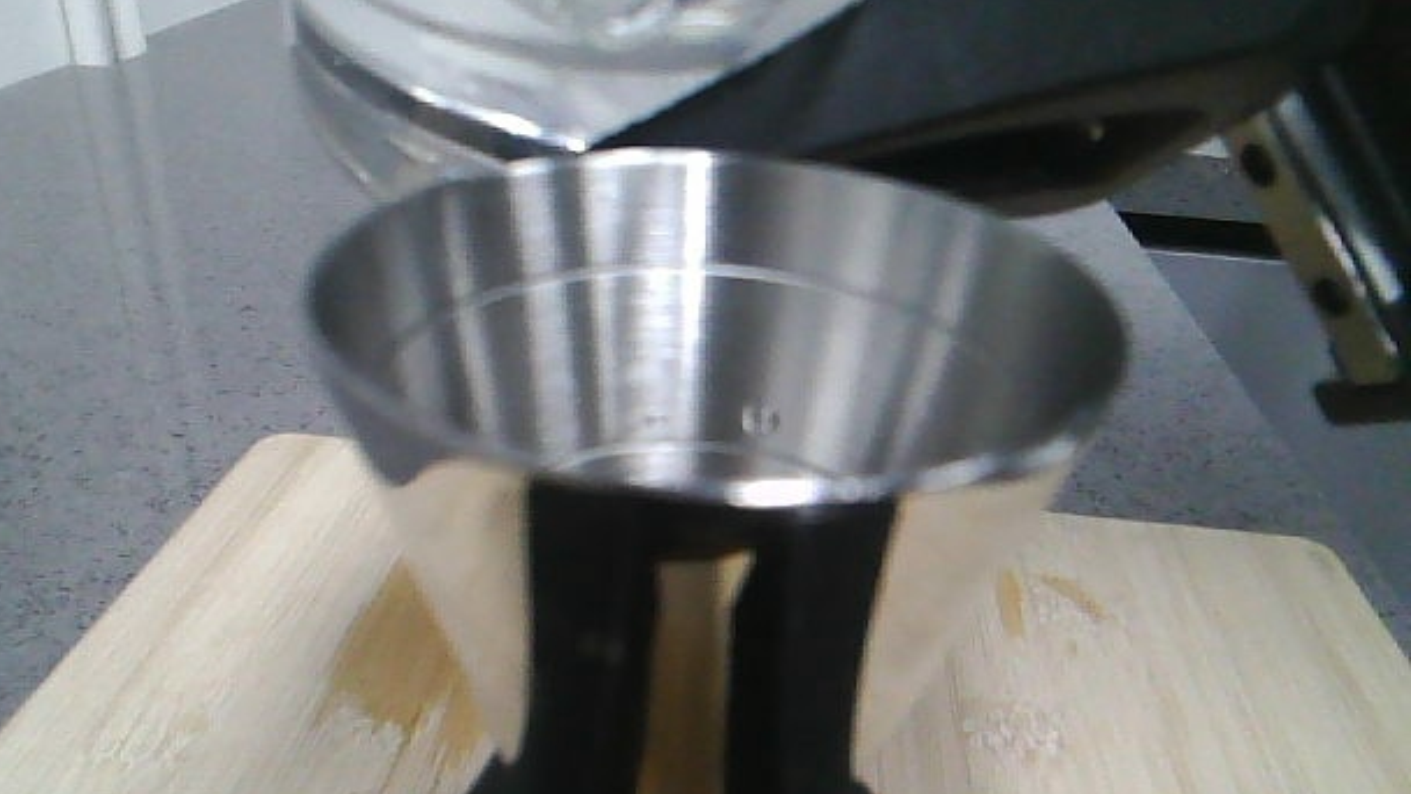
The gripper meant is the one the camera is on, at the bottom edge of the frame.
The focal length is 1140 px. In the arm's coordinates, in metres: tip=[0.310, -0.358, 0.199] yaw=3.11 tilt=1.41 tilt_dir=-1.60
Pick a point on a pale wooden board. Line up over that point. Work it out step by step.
Pale wooden board: pixel (1156, 762)
Where the gripper would land: (665, 787)
Offset right in the picture ≈ 0.093 m
Offset up in the picture ≈ 0.076 m
Picture right, in the arm's axes = (cos(yaw), sin(yaw)) = (cos(3.11), sin(3.11)) = (-1.000, 0.032)
Picture up, in the arm's axes = (-sin(yaw), cos(yaw)) = (-0.032, -1.000)
Move = offset right · picture right + offset up · picture up = 0.093 · (-1.000, 0.032) + 0.076 · (-0.032, -1.000) = (-0.095, -0.073) m
Target = tip + move = (0.310, -0.358) + (-0.095, -0.073) = (0.215, -0.431) m
Distance to move = √((-0.095)² + (-0.073)²) = 0.120 m
Lined up before the move (within 0.02 m)? 0.120 ≥ 0.02, so no
